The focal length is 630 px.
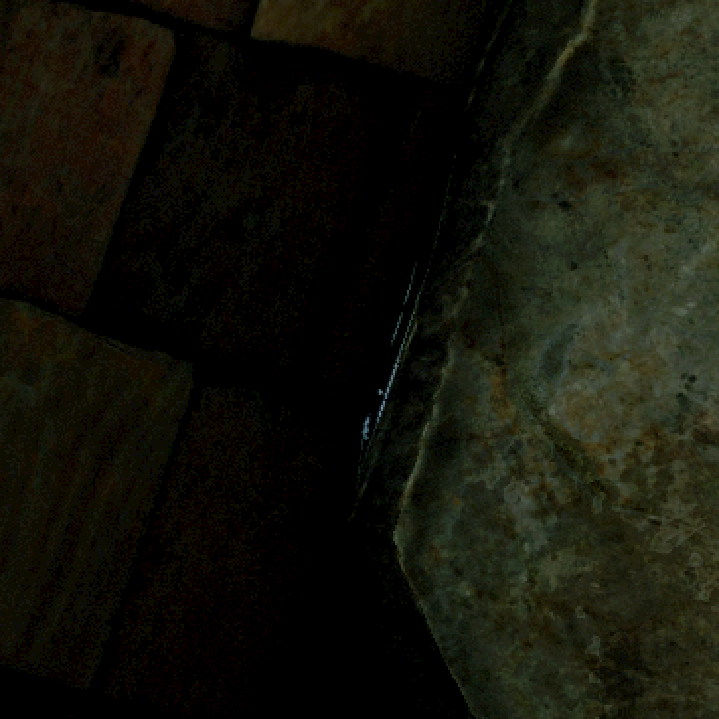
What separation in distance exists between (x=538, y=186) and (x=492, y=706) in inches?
47.5

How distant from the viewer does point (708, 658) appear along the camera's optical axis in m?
1.38

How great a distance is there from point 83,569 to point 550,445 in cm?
157

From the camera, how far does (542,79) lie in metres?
1.58

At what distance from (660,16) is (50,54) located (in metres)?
1.99

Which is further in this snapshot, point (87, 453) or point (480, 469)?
point (87, 453)

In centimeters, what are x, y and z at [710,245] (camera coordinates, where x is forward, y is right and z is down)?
(147, 77, -25)

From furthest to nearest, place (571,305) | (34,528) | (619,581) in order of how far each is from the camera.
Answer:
(34,528)
(571,305)
(619,581)

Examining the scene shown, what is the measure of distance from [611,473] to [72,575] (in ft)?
5.63

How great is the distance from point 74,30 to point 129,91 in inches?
12.9

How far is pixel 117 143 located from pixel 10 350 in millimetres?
831

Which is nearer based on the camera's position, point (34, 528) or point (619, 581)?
point (619, 581)

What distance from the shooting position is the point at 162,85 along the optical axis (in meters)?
2.22

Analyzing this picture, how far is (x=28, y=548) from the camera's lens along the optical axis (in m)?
2.08

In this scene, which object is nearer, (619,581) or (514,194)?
(619,581)

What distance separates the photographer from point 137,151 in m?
2.20

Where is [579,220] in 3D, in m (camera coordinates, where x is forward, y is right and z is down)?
(1.54, 0.51, -0.33)

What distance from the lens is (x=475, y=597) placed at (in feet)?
4.83

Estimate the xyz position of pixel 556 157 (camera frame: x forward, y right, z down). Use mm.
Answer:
(1571, 466, -490)

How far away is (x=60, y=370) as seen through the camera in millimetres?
2129

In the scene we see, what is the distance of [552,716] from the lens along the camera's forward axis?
142 centimetres

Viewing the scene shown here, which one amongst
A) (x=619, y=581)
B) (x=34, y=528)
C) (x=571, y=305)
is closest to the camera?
(x=619, y=581)

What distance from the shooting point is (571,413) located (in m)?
1.49
